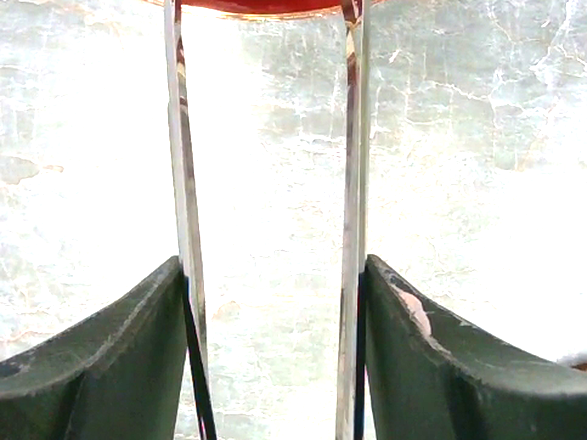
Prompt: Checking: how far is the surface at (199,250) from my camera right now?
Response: 0.284 m

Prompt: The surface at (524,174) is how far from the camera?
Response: 0.272 m

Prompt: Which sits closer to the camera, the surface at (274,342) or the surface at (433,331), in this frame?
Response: the surface at (433,331)

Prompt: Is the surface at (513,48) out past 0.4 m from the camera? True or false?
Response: false

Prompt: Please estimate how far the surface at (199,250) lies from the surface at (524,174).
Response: 0.174 m

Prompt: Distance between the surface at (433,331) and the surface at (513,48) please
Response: 0.202 m

